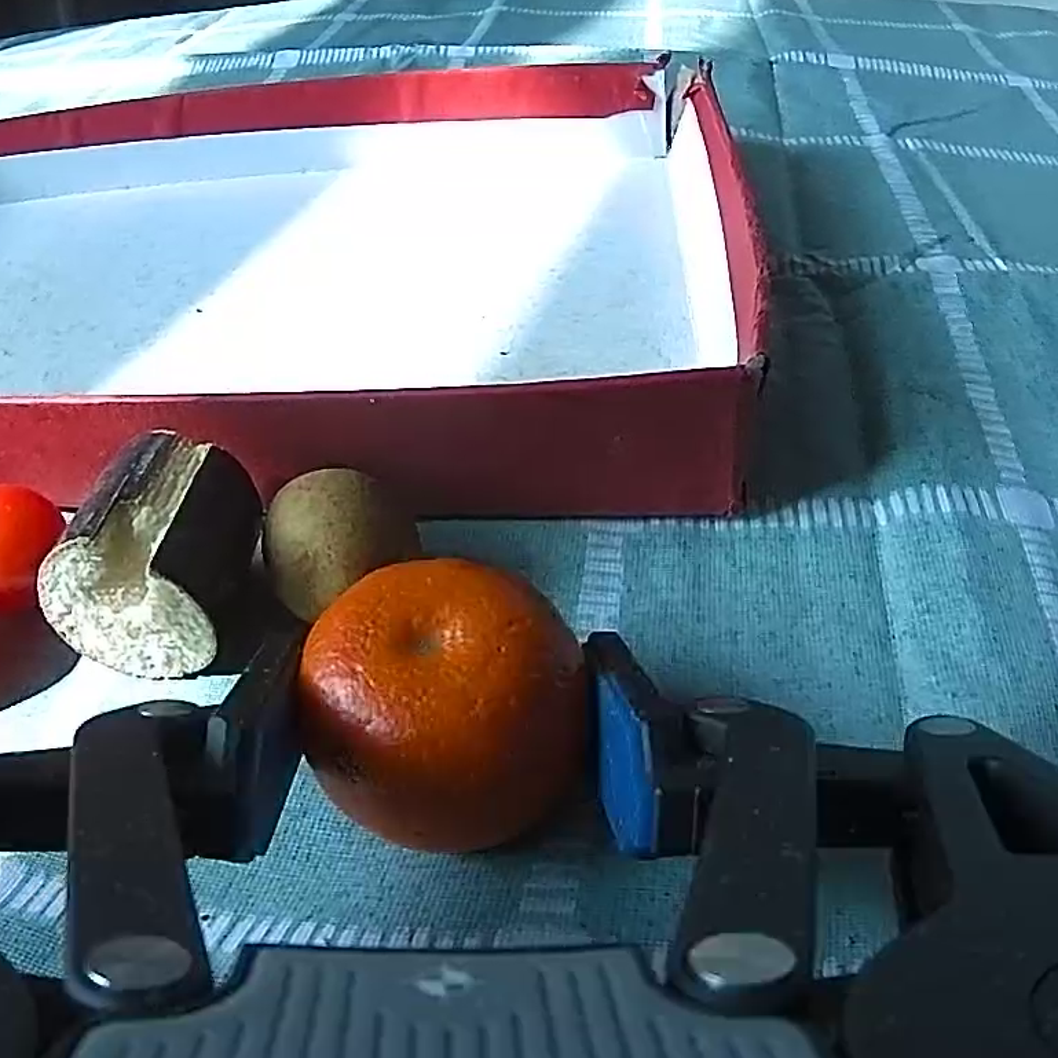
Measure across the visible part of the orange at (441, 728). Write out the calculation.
Actual span ≈ 3.9 cm
Edge pixels: (441, 556), (441, 853)
Apparent span = 853 − 556 = 297 px
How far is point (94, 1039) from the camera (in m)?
0.048
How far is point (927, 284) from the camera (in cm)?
26.3
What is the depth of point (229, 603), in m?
0.175
